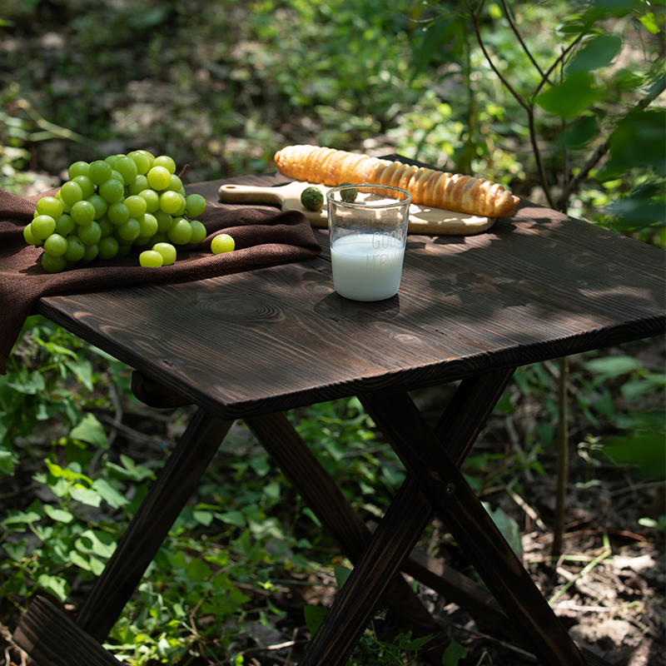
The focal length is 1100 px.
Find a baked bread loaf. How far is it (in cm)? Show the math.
Location: (396, 177)
Opposite edges: (275, 156), (516, 204)
Span in the image = √((516 − 275)² + (204 − 156)²) = 246 px
Physical span ≈ 28.0 cm
Distance from the camera = focal length × physical span ÷ span in the image = 1100 × 28.0 ÷ 246 = 125.2 cm
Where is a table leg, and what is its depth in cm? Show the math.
Location: (342, 518)
Opposite edges: (262, 418), (444, 645)
Span in the image = √((444 − 262)² + (645 − 418)²) = 291 px
Physical span ≈ 34.9 cm
Distance from the camera = focal length × physical span ÷ span in the image = 1100 × 34.9 ÷ 291 = 131.9 cm
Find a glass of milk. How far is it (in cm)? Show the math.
Location: (367, 240)
Opposite edges: (365, 300), (369, 185)
Span in the image = √((369 − 365)² + (300 − 185)²) = 115 px
Physical span ≈ 10.9 cm
Distance from the camera = focal length × physical span ÷ span in the image = 1100 × 10.9 ÷ 115 = 104.3 cm
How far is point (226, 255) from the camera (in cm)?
110.0
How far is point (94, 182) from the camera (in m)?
1.093
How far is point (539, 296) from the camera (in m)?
1.050
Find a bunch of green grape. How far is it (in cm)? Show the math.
Location: (116, 213)
Opposite edges: (23, 230), (203, 198)
Span in the image = √((203 − 23)² + (230 − 198)²) = 183 px
Physical span ≈ 18.1 cm
Distance from the camera = focal length × physical span ÷ span in the image = 1100 × 18.1 ÷ 183 = 108.8 cm
